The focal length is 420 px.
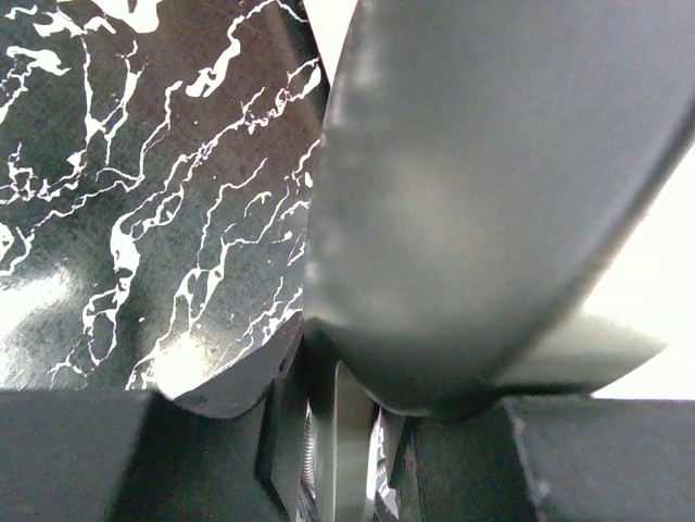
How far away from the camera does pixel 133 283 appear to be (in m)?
0.253

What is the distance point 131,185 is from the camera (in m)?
0.245

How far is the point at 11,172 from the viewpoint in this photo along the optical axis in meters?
0.204

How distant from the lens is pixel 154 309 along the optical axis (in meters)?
0.265

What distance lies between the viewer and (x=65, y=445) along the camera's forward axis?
32 millimetres

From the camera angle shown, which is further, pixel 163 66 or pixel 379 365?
pixel 163 66

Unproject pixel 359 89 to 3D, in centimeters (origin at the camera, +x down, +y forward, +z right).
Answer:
(-3.1, 7.4, 0.2)

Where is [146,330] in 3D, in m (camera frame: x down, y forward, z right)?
(0.041, 0.263, -0.127)

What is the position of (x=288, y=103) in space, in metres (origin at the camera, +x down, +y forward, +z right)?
(-0.120, 0.315, -0.045)

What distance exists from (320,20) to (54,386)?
0.286m

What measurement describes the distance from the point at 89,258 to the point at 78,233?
15 mm

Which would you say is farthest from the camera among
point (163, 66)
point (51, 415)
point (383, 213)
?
point (163, 66)

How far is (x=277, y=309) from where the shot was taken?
0.337m

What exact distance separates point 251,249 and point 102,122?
12.3 centimetres

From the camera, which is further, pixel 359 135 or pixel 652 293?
pixel 359 135

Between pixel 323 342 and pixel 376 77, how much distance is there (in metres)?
0.054

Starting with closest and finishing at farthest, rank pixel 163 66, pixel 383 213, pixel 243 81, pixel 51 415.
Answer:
pixel 51 415 < pixel 383 213 < pixel 163 66 < pixel 243 81

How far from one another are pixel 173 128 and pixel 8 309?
132 millimetres

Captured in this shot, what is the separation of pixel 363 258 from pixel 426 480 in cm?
3.7

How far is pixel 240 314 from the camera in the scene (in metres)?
0.312

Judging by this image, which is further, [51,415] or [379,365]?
[379,365]

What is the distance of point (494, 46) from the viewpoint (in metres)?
0.052

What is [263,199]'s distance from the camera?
1.022 ft
